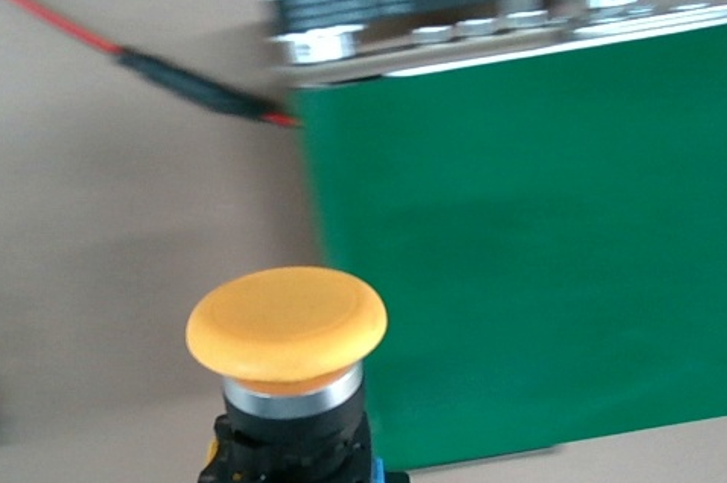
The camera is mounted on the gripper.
the yellow button near (280, 330) camera range - 113 millimetres.
breadth of the yellow button near (280, 330) - 39 millimetres.
